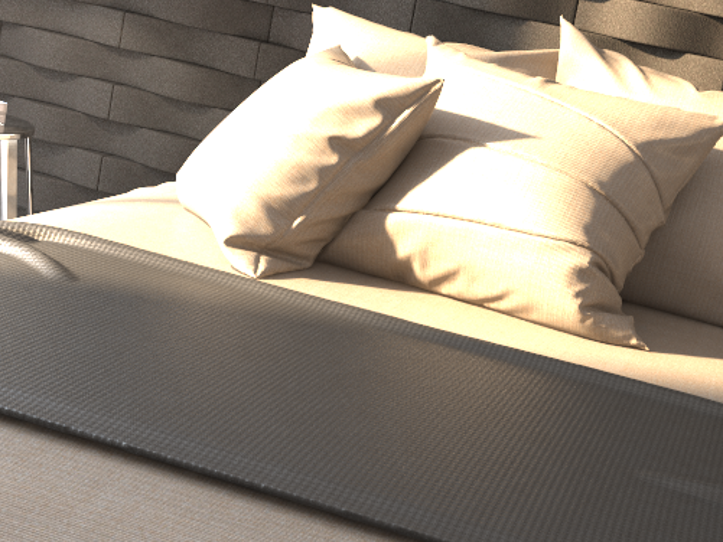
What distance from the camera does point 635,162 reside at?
2.17 metres

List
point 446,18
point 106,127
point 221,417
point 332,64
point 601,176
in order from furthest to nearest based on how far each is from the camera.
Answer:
point 106,127 > point 446,18 > point 332,64 > point 601,176 > point 221,417

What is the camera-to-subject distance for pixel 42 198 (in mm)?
3645

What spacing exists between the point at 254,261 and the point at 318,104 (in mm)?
295

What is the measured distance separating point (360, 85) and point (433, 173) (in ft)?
0.65

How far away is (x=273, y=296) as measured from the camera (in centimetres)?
195

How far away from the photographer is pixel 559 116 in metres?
2.21

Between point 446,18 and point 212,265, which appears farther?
point 446,18

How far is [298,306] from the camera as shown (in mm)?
1927

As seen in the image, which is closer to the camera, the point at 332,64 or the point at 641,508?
the point at 641,508

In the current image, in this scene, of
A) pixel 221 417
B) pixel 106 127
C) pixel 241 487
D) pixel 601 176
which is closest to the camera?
pixel 241 487

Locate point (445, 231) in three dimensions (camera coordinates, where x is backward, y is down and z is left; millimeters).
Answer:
(-2150, -67, -142)

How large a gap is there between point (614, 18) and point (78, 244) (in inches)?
61.0

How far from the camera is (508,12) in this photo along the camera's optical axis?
122 inches

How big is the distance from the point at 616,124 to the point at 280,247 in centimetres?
62

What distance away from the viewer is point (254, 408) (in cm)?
151

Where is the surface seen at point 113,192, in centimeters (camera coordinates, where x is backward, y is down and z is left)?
(-357, -22, 68)

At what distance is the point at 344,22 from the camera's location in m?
2.74

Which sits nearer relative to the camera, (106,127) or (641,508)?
(641,508)

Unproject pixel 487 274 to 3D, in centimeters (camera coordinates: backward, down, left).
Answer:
(-213, 1, -21)

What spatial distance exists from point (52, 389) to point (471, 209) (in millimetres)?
867

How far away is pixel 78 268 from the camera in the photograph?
1934mm

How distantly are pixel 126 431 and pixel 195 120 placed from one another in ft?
7.05
